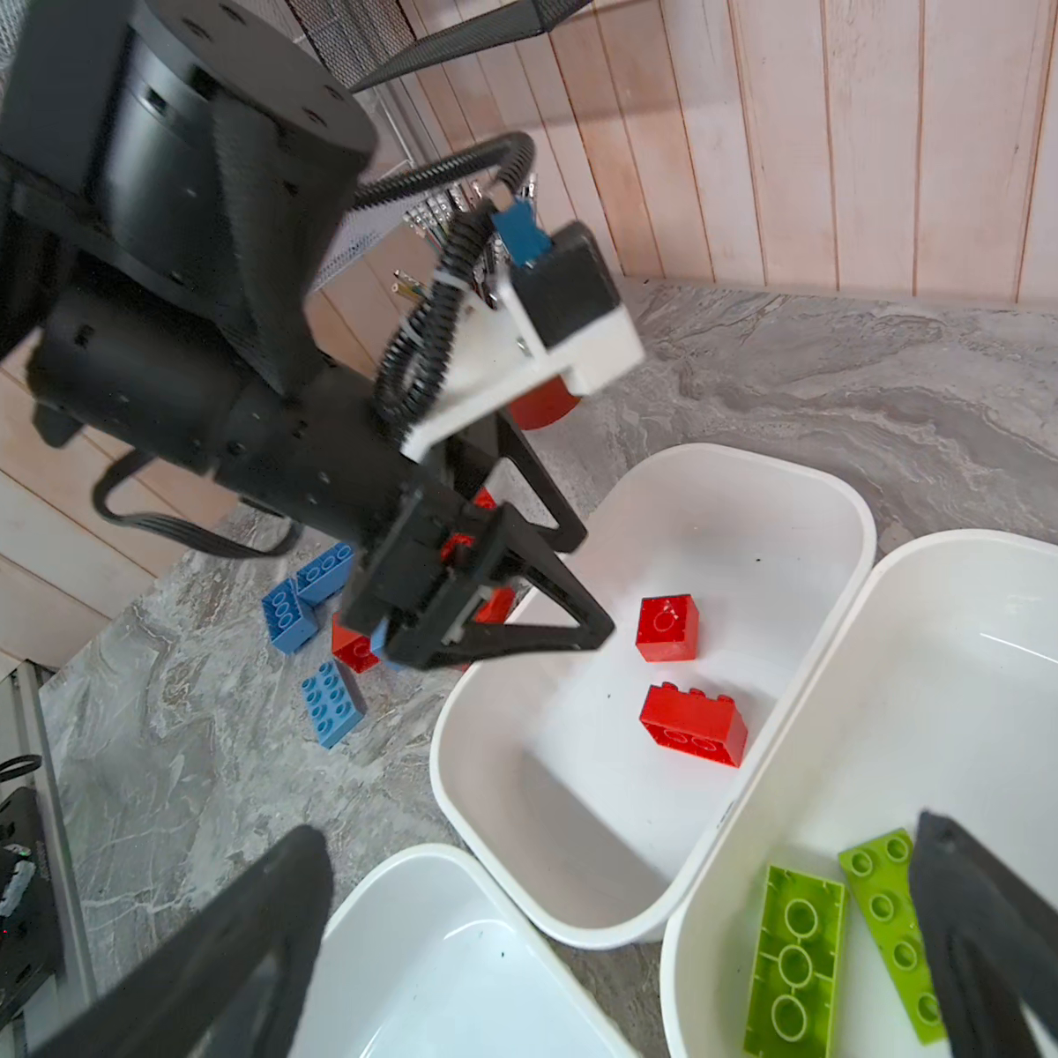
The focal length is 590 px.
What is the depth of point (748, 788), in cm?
23.9
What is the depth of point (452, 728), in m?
0.322
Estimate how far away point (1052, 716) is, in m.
0.273
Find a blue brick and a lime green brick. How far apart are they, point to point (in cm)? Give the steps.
Blue brick: pixel (320, 578), depth ≈ 51.8 cm
Lime green brick: pixel (790, 1011), depth ≈ 22.9 cm
Difference in the image plane ≈ 34.9 cm
Depth difference = 51.8 - 22.9 = 28.9 cm
Distance = sqrt(difference in the image plane^2 + depth difference^2) = sqrt(34.9^2 + 28.9^2) = 45.3 cm
